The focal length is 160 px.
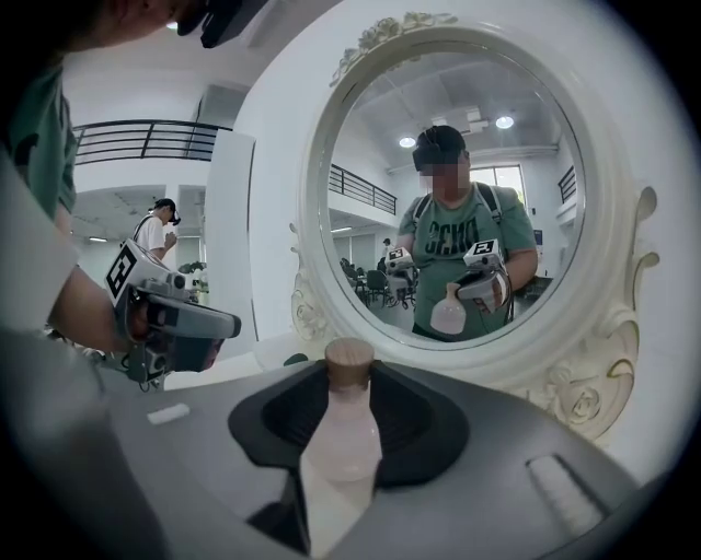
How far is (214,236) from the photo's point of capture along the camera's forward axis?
68.7 centimetres

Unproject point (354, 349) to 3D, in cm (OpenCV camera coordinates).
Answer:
(0.3, 4.8, 10.4)

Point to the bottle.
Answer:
(341,448)

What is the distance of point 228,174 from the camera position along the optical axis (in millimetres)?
675

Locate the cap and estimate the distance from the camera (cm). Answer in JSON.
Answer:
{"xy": [351, 362], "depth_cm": 9.7}

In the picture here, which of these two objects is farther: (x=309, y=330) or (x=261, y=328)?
(x=261, y=328)

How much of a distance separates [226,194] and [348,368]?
0.998 m

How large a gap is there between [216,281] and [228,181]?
53.1 cm

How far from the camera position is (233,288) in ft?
2.552

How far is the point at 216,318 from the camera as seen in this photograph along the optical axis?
0.139 m

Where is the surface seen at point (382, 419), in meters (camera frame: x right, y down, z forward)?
(0.020, 0.085, 0.080)

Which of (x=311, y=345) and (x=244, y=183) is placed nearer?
(x=311, y=345)

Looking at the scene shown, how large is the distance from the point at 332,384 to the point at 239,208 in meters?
0.960

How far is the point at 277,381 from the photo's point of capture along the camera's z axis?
6.7cm

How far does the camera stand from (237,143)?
66.4 cm

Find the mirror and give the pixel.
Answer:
(460, 197)

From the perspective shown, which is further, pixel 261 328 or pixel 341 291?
pixel 261 328

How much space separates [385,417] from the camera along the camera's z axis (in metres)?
0.078

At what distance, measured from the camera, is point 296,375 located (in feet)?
0.251

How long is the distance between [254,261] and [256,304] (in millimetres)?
234
